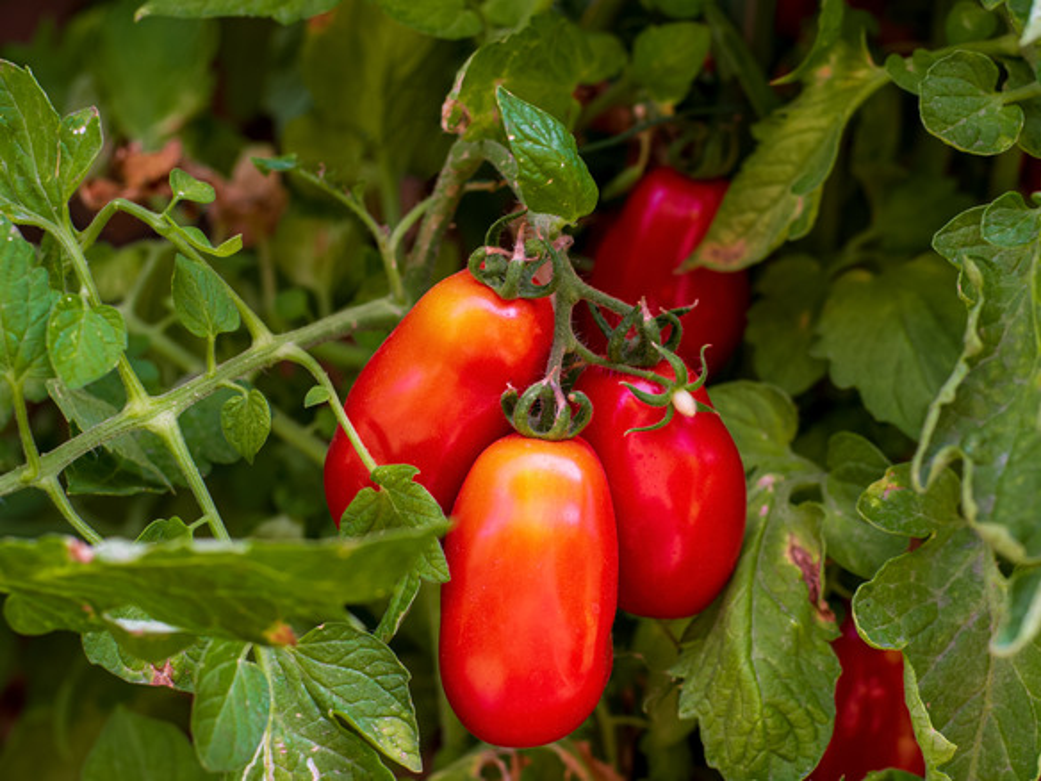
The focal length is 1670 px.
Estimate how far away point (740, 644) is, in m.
0.44
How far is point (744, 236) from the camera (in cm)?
49.0
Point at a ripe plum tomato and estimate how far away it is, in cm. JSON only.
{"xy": [528, 591], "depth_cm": 39.9}
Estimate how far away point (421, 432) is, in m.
0.42
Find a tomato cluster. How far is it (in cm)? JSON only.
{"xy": [549, 493], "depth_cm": 40.3}
